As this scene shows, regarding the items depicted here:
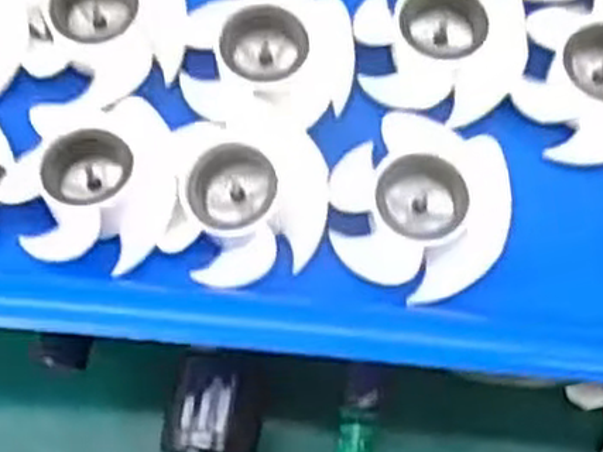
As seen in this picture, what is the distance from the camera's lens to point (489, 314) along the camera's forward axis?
24.8 centimetres

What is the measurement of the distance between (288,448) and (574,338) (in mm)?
103

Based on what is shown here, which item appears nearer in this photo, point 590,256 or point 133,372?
point 590,256

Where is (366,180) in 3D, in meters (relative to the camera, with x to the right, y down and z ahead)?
(0.016, -0.011, 0.243)

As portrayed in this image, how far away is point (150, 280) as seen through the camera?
244 mm

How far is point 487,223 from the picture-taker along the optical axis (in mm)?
248

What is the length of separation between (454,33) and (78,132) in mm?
100

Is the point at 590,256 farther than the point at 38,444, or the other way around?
the point at 38,444

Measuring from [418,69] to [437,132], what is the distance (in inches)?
0.99

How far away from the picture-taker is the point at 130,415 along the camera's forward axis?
30.4 cm

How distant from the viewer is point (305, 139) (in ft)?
0.827

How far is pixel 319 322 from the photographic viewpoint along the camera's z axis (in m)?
0.243

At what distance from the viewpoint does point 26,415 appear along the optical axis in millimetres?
306

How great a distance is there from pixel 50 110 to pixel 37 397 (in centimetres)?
10.2

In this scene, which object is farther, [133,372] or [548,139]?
[133,372]

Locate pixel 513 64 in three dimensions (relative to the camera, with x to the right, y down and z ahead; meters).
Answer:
(0.055, -0.042, 0.262)

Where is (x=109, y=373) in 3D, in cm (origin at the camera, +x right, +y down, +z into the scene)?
(-5.9, 4.6, 30.6)

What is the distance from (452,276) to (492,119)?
0.044 metres

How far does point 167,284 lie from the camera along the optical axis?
244 millimetres

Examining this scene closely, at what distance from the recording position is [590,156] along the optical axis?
258mm

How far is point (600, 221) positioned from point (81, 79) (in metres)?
0.140
